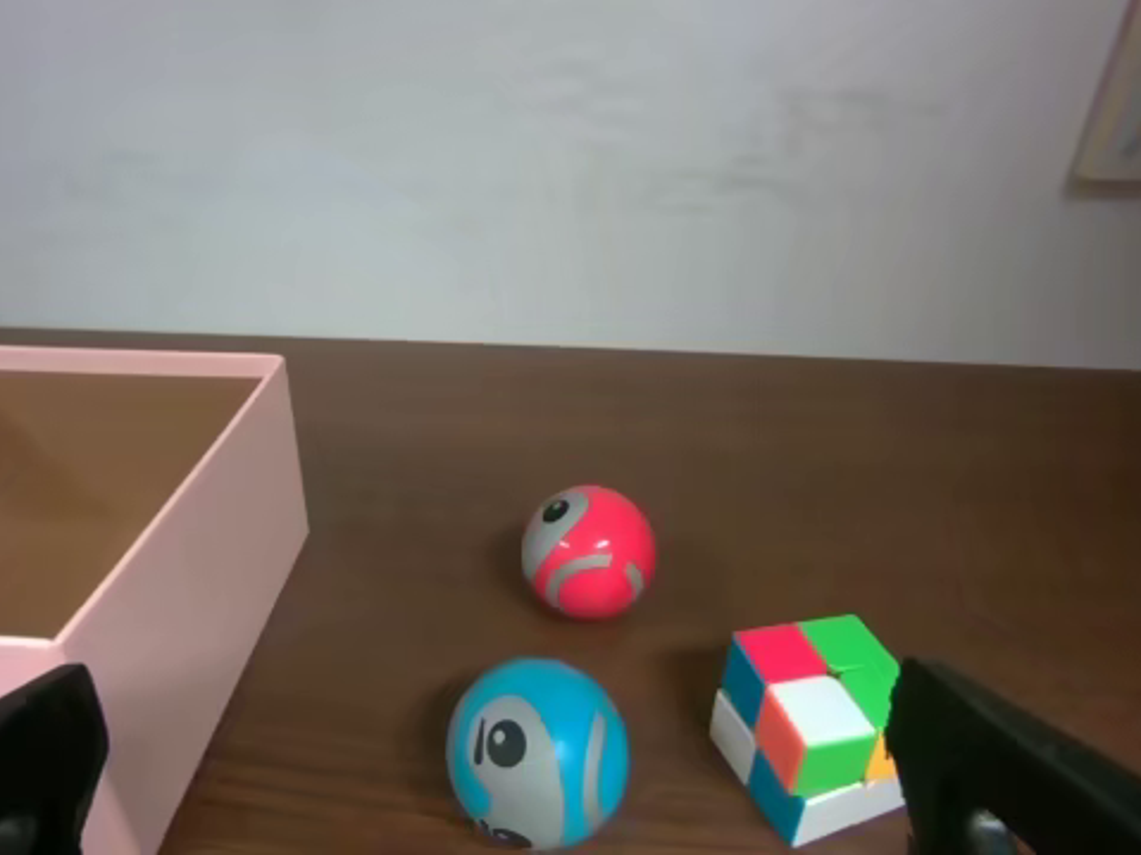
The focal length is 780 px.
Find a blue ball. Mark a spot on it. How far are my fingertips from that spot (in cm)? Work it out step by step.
Where the fingertips would meet: at (475, 707), depth ≈ 9.5 cm
Blue ball: at (539, 758), depth ≈ 23.1 cm
Forward = object depth - fingertip depth = 23.1 - 9.5 = 13.6 cm
Right of the fingertips ≈ 1.9 cm
Down from the fingertips ≈ 6.6 cm
Straight-line distance = sqrt(forward^2 + right^2 + down^2) = sqrt(13.6^2 + 1.9^2 + 6.6^2) = 15.2 cm
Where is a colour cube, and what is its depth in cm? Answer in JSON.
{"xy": [808, 677], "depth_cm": 25.9}
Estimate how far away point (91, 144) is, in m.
0.599
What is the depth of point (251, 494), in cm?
32.6
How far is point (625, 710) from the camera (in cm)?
30.9
